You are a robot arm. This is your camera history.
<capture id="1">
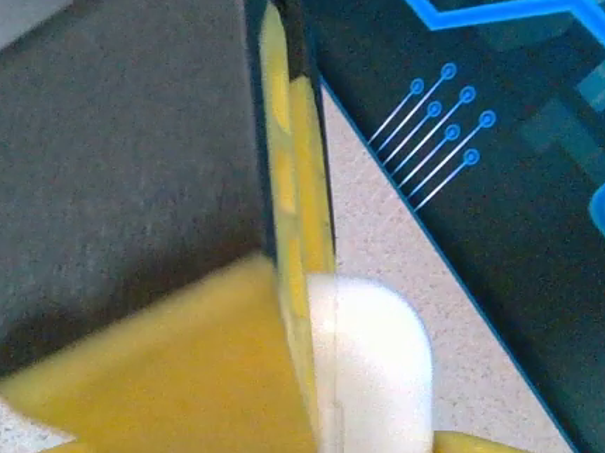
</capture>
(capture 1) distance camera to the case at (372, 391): 8 cm
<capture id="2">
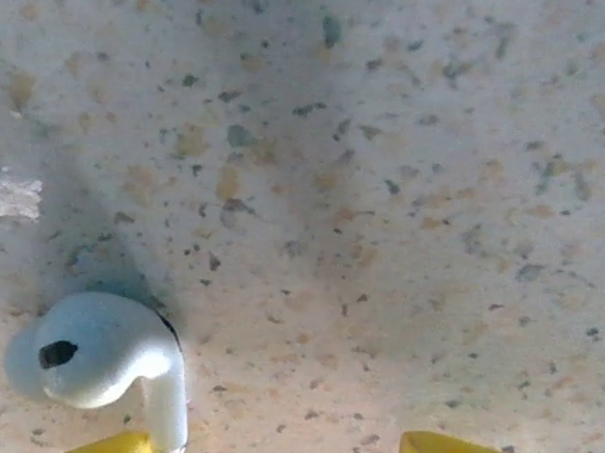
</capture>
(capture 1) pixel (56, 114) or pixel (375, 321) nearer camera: Pixel (56, 114)
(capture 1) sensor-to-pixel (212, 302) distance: 5 cm
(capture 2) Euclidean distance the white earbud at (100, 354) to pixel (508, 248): 6 cm
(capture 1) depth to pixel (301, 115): 10 cm
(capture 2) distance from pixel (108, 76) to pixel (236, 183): 2 cm
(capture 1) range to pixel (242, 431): 7 cm
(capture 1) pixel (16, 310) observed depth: 5 cm
